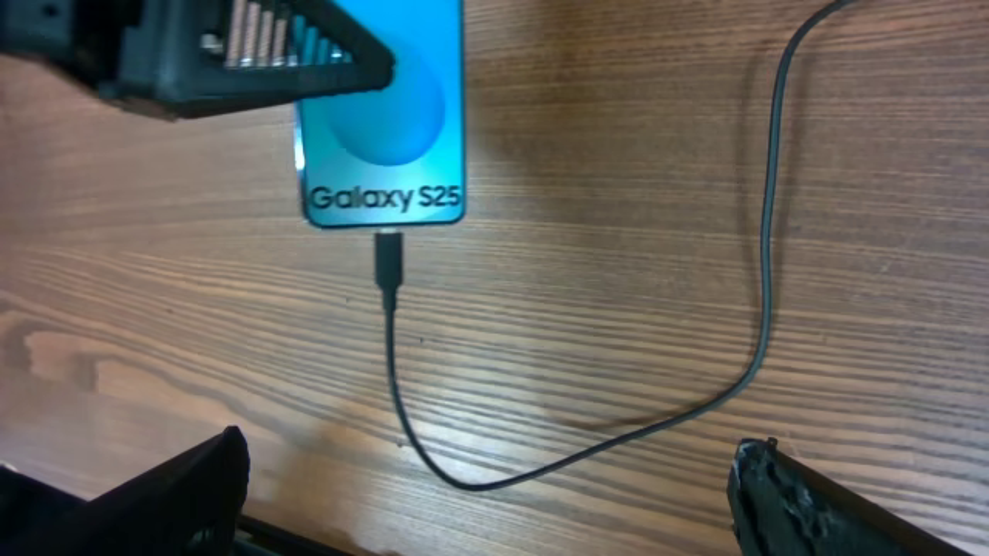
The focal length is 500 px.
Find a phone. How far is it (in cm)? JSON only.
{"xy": [379, 138], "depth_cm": 20.6}
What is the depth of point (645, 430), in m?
0.282
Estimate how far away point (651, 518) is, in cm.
29.1
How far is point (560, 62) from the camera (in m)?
0.268
